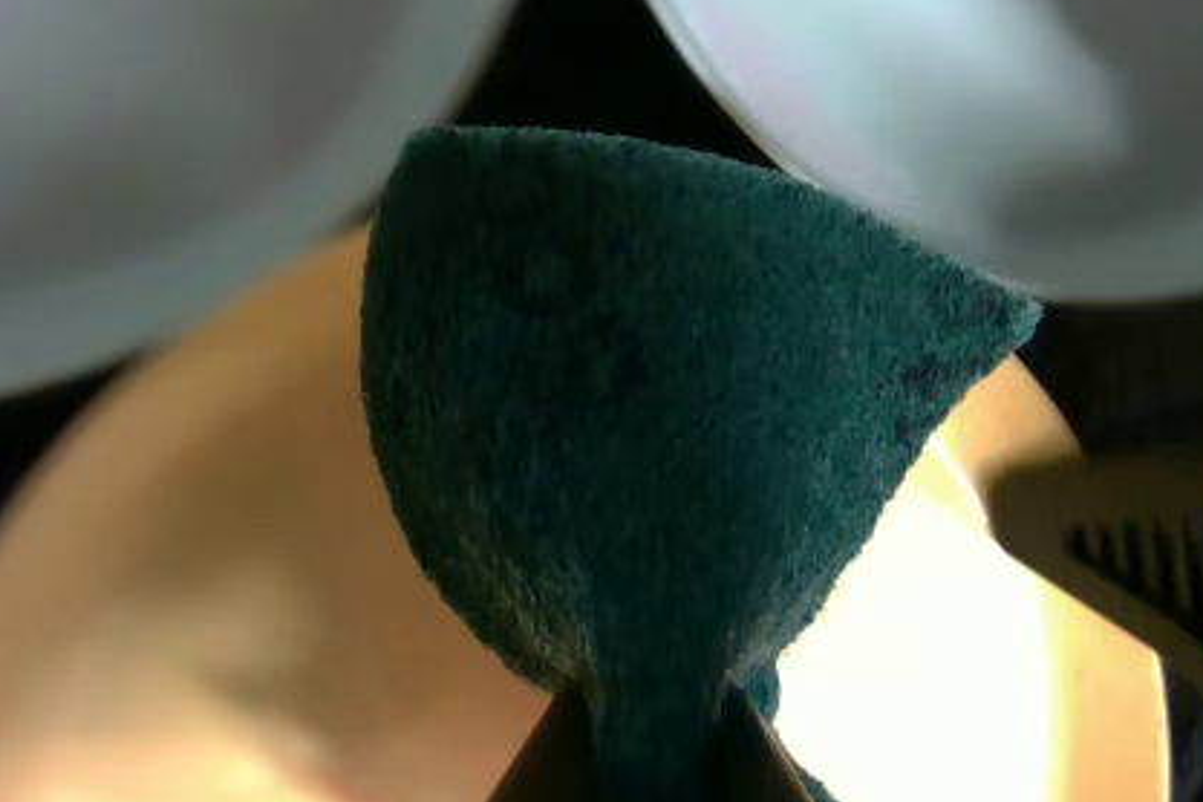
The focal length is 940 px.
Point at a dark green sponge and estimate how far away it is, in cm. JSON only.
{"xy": [644, 376], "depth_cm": 8.4}
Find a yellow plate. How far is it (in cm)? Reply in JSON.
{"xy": [157, 693], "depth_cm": 12.4}
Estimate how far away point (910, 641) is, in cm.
16.4
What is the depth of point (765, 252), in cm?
8.8
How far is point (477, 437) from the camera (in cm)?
8.7
